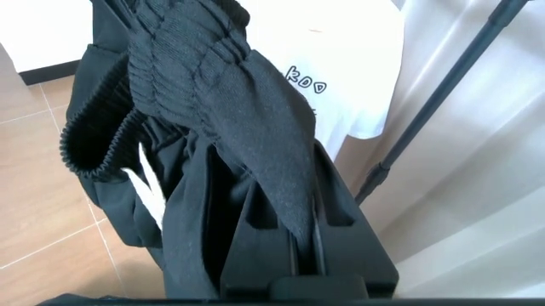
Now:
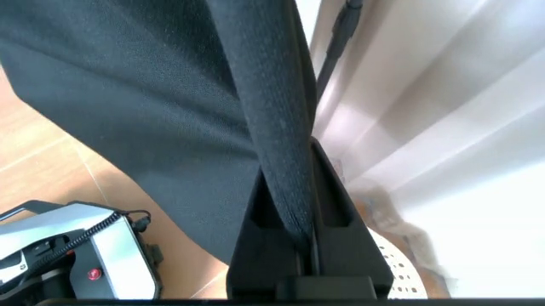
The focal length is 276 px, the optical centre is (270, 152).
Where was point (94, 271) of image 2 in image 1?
out of view
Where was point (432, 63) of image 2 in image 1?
[433, 194]
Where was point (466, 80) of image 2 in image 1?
[461, 211]
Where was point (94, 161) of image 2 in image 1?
[118, 249]
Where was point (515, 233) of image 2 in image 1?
out of view
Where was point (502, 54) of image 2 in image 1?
[487, 199]
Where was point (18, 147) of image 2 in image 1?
[47, 232]
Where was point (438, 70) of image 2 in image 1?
[438, 201]
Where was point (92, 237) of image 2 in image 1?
out of view
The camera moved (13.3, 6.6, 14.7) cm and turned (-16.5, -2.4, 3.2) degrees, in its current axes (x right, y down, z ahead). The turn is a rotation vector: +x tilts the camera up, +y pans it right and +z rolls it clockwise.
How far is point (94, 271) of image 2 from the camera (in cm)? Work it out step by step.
Same point in image 1: out of view, so can't triangulate
Estimated depth ≈ 73.9 cm
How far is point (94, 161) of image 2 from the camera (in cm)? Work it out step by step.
Same point in image 1: (118, 249)
Lens distortion: small
With the camera's turn undone = (118, 249) rotated by (16.5, 2.4, -3.2) degrees = (144, 172)
Shift in x = 144 - 94 = 50 px
Pixels from centre = 144 - 270 = -126 px
Depth = (focal length · move right - pixels from centre · move ahead) / shift = (276 · 13.3 - (-126) · 14.7) / 50 = (3670.8 - (-1852.2)) / 50 = 5523 / 50 = 110.5 cm
